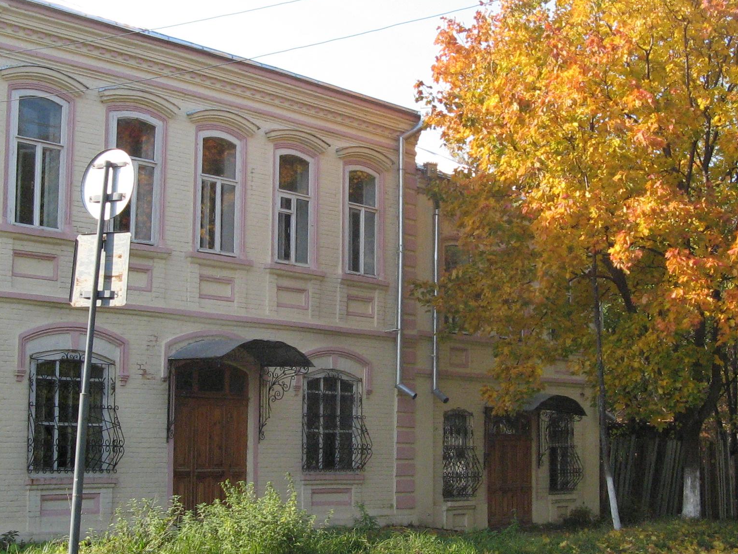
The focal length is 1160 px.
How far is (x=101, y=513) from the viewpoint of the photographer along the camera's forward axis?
16384mm

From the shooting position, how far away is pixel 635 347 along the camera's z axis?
16.8m

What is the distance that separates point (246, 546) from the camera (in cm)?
1184

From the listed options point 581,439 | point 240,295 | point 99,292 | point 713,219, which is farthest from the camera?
point 581,439

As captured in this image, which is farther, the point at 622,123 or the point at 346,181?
the point at 346,181

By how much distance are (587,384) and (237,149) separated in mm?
8442

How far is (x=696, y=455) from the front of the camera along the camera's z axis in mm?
19822

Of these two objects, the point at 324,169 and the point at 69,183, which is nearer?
the point at 69,183

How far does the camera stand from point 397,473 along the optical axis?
2034 centimetres

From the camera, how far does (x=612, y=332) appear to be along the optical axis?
736 inches

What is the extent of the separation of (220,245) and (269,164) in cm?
165

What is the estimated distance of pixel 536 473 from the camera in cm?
2314

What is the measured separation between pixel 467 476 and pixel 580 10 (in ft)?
30.1

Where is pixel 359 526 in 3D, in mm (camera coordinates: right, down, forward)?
(-153, 3839, 17812)

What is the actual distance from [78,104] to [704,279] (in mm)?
9038

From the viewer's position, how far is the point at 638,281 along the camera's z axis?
709 inches

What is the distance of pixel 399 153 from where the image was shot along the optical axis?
20898 millimetres

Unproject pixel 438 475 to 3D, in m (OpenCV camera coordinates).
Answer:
(1.28, 3.62, 21.15)

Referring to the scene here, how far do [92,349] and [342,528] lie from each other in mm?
7409

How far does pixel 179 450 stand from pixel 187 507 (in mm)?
900

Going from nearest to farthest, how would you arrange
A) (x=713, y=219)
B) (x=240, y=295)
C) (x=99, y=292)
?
(x=99, y=292) < (x=713, y=219) < (x=240, y=295)

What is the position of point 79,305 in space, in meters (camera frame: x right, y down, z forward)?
(-2.83, 0.28, 11.33)
